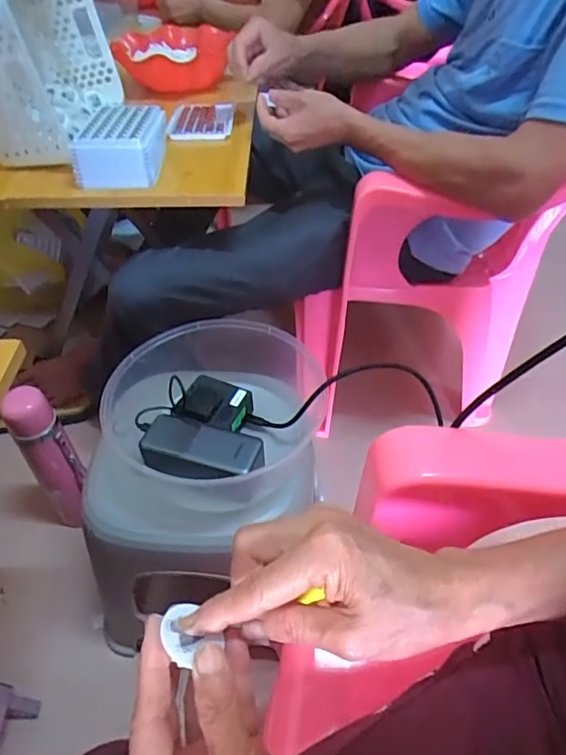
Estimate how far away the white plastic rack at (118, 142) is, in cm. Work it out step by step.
Edges: (71, 146), (165, 146)
Physical size ~ 12.0 cm
Size in pixels = 165 - 71 = 94 px
Focal length ~ 520 px
Depth = focal length * physical size / size in pixels = 520 * 12.0 / 94 = 66.4 cm
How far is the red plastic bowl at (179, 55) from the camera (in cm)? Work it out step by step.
Edges: (113, 58), (227, 58)
Physical size ~ 20.2 cm
Size in pixels = 227 - 113 = 114 px
Depth = focal length * physical size / size in pixels = 520 * 20.2 / 114 = 92.1 cm
